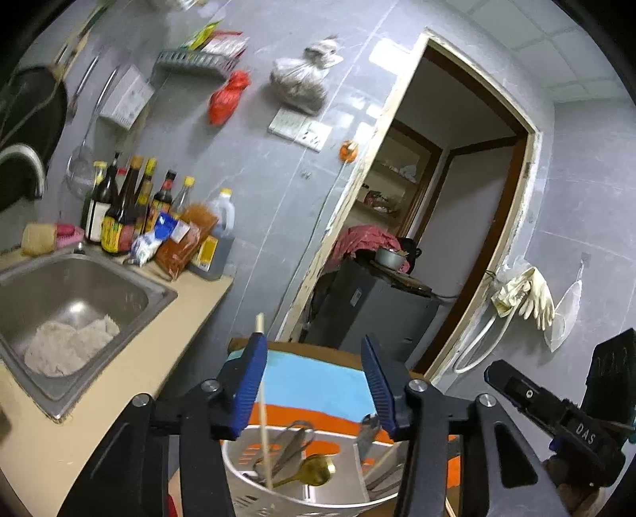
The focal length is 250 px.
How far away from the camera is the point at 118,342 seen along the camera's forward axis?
0.938 feet

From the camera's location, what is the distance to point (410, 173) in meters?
1.917

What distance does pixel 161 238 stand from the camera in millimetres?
560

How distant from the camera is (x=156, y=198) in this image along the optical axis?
590mm

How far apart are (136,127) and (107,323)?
597 millimetres

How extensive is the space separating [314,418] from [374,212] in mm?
1941

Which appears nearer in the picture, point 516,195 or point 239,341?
point 239,341

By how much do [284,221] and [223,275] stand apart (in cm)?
25.6

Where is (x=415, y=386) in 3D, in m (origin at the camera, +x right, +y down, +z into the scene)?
(0.036, 0.039, 0.076)

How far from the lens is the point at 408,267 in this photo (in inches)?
69.70

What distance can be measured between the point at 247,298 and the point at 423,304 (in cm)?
97.9

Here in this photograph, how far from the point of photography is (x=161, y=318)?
1.327 ft

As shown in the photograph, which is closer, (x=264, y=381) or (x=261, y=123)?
(x=264, y=381)

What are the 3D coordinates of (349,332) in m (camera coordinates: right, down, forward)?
(0.188, 0.290, 1.251)

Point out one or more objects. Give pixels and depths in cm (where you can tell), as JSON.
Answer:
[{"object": "beige counter", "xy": [132, 382], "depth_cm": 24.5}, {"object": "single pale chopstick", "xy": [262, 403]}, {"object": "open doorway", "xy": [458, 191], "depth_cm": 150.8}, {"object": "white utensil caddy", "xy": [303, 502]}, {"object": "gold spoon", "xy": [315, 470]}, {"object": "pale cloth", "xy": [68, 346]}]

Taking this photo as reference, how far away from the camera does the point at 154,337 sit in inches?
13.78

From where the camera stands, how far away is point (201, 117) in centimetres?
58.7

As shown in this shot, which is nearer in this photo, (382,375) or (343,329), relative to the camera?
(382,375)
